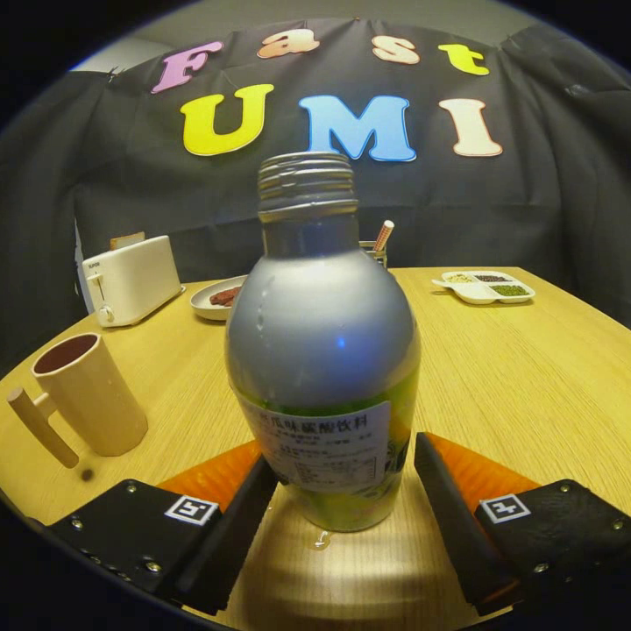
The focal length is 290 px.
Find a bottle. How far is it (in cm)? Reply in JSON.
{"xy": [320, 331], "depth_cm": 7.1}
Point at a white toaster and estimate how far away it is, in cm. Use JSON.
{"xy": [129, 272], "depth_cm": 41.7}
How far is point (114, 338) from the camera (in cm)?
40.1
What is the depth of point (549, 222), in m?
0.642
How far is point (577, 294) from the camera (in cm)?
62.2
